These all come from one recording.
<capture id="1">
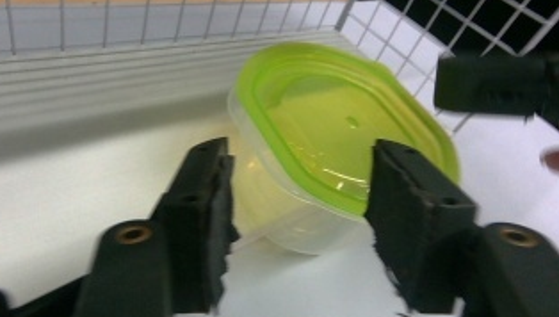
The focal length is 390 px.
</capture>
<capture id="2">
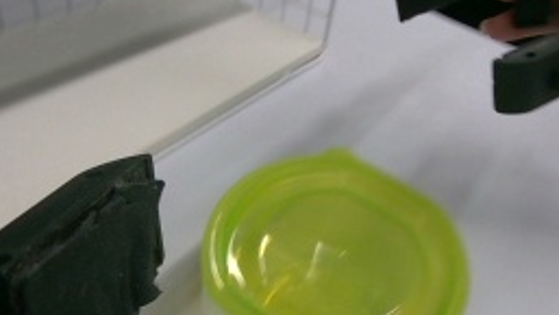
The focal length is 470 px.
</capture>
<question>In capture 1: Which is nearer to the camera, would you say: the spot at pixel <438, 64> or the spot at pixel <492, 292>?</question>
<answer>spot at pixel <492, 292></answer>
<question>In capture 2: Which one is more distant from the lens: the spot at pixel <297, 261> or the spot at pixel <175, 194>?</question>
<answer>spot at pixel <175, 194></answer>
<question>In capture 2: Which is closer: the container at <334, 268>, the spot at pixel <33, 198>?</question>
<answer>container at <334, 268></answer>
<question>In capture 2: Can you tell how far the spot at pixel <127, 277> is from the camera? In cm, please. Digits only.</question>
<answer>8</answer>
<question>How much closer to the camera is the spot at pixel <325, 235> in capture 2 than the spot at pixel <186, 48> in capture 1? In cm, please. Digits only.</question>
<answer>8</answer>
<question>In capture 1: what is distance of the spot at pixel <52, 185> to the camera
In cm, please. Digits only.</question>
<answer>17</answer>
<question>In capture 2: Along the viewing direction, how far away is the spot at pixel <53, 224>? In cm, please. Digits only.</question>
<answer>7</answer>
